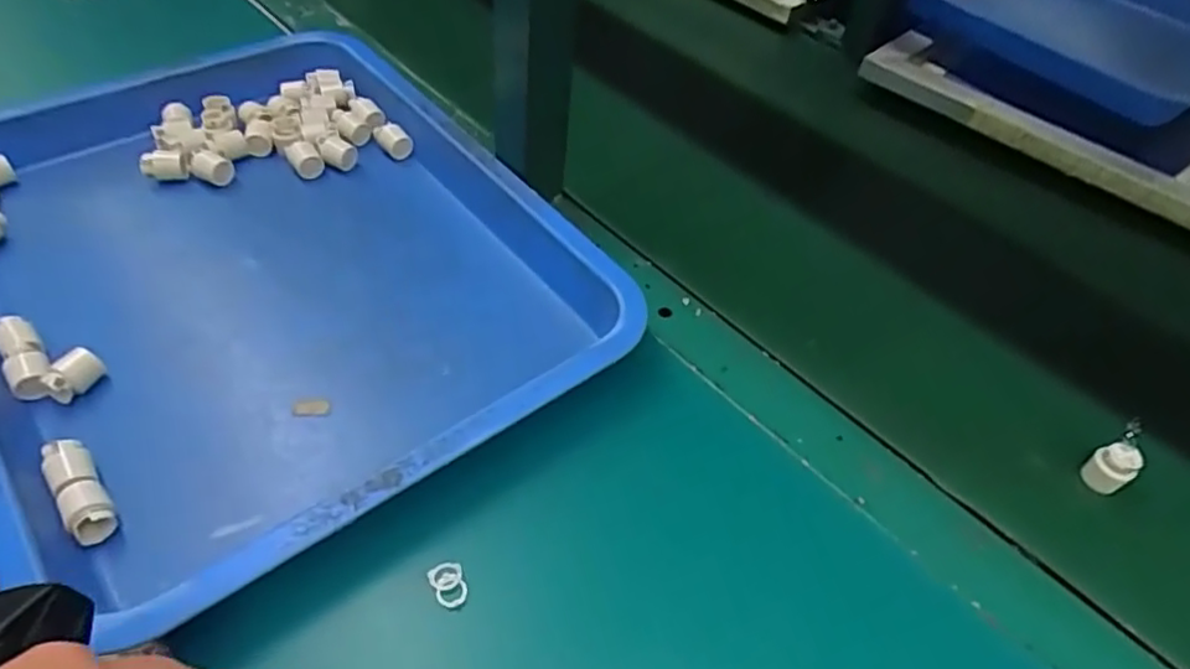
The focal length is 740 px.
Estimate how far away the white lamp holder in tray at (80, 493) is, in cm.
36.9
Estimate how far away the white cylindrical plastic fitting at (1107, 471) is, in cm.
42.3
